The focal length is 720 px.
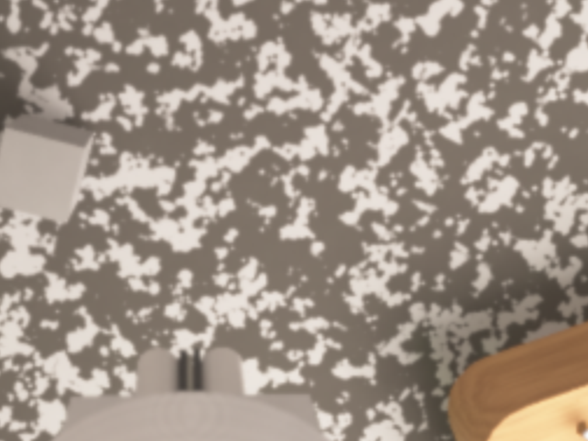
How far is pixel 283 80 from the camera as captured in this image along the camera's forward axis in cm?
23.2

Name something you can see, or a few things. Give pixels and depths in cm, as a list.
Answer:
- block (40,166): 20.5 cm

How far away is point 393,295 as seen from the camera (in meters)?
0.261

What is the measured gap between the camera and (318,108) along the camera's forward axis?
23.6 cm

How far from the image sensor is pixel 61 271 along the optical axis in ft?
0.791

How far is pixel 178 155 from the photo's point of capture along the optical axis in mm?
234

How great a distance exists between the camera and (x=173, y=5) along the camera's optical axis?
219 mm

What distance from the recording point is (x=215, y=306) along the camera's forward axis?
0.830 ft

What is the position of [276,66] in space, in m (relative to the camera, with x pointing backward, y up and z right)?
(-0.230, 0.050, -0.006)

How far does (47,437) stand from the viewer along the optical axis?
0.260 m
